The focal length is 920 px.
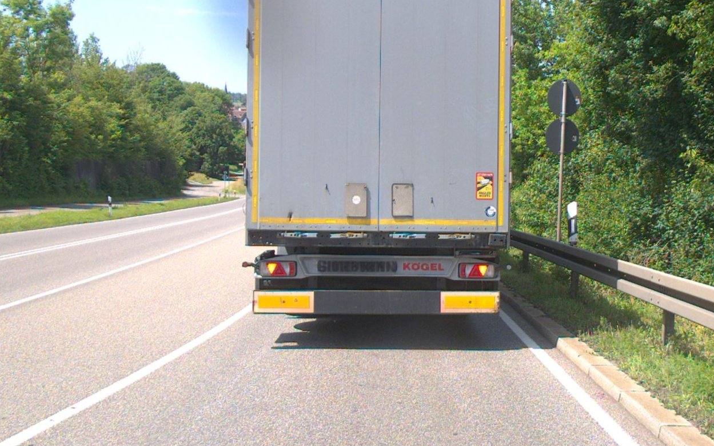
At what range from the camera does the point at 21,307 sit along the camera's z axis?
39.4 feet

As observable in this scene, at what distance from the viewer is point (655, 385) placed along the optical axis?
22.2 ft

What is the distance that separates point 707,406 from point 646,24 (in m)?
10.3

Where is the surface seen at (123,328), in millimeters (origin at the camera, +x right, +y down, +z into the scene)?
(-2516, 1088, 10248)

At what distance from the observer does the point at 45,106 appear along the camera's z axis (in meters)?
58.2

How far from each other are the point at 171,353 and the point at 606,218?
11.7 metres

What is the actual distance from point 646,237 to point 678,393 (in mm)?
10902

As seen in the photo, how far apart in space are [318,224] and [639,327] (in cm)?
320

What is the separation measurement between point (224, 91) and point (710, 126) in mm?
9370

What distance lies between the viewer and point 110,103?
75.6 m

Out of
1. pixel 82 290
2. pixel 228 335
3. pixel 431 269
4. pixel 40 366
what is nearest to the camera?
pixel 40 366

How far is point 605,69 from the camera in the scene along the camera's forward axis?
17.7 metres

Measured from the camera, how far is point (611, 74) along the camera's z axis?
19.1 metres

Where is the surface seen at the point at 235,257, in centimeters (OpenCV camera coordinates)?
(-269, 72, 2085)

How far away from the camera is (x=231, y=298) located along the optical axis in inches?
520

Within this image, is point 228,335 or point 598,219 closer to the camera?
point 228,335

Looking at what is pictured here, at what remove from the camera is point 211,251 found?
22644mm

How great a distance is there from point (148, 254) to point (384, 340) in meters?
13.1

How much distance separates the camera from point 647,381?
6905mm

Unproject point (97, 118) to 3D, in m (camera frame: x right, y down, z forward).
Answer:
(-20.54, -7.91, 74.56)

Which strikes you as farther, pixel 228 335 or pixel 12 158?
pixel 12 158

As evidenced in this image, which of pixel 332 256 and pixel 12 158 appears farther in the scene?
pixel 12 158

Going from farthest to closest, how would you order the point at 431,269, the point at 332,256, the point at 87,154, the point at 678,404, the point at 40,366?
the point at 87,154 → the point at 332,256 → the point at 431,269 → the point at 40,366 → the point at 678,404
